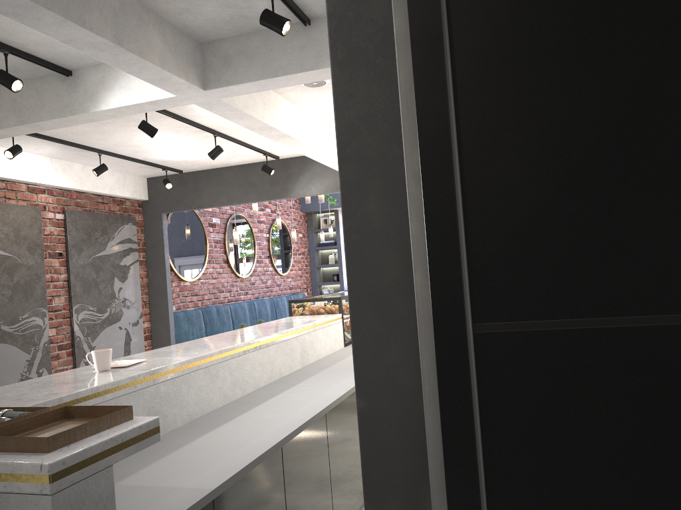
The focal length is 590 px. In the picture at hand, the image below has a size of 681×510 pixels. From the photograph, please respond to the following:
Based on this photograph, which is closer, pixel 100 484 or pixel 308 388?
pixel 100 484

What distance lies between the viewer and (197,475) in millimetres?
2040

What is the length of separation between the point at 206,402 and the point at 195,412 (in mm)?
106

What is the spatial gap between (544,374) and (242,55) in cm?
312

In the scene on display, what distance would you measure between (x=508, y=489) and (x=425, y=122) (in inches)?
24.5

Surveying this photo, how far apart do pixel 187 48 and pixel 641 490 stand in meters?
3.35

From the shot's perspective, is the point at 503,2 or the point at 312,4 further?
the point at 312,4

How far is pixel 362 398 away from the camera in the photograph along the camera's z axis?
3.48 feet

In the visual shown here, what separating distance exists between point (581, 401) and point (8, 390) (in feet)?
7.27

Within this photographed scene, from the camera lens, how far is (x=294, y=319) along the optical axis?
199 inches

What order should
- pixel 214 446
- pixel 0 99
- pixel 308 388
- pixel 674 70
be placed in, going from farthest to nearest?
pixel 0 99 → pixel 308 388 → pixel 214 446 → pixel 674 70

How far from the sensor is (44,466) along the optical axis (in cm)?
128

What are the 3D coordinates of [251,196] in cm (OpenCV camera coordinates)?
(-114, -81, 752)

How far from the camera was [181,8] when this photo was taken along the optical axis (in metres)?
3.18

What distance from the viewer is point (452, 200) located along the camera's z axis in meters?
0.98

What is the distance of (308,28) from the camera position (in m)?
3.43

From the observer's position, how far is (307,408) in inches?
116

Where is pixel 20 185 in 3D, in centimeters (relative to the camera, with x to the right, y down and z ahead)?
(-330, -77, 608)

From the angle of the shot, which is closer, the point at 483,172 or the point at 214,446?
the point at 483,172

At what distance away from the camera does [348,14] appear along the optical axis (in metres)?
1.07

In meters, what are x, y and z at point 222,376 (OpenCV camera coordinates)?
(-0.64, 0.63, 3.18)

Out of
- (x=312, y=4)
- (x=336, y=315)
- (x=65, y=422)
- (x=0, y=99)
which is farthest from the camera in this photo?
(x=336, y=315)

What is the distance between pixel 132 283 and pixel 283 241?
204 inches
